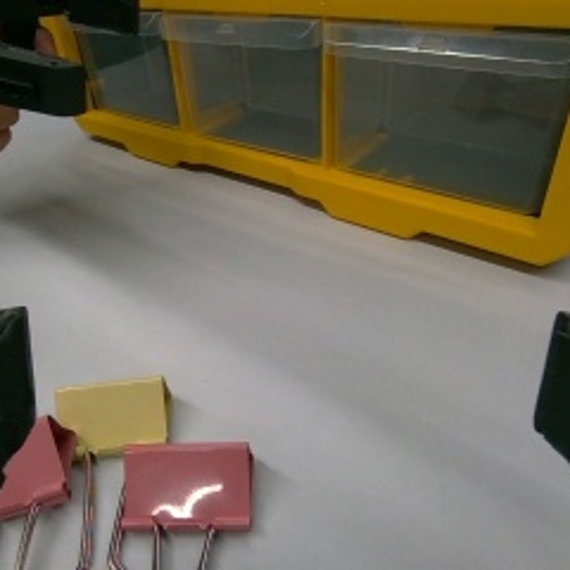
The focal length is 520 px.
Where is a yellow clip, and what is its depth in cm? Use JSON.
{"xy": [112, 414], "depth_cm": 19.1}
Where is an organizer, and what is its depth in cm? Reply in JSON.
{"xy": [442, 203], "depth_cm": 26.2}
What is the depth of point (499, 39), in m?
0.206
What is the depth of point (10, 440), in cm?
8.4
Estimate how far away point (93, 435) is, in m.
0.190
